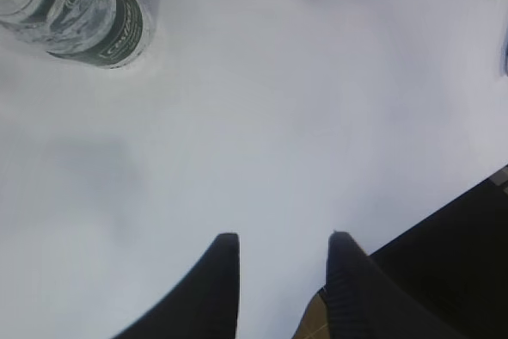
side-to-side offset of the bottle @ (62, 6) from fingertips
Approximately 10.8 centimetres left.
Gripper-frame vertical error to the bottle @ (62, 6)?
It's 6.4 centimetres up in the gripper's frame.
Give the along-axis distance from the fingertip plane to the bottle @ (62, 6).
Roughly 12.1 centimetres ahead of the tips.
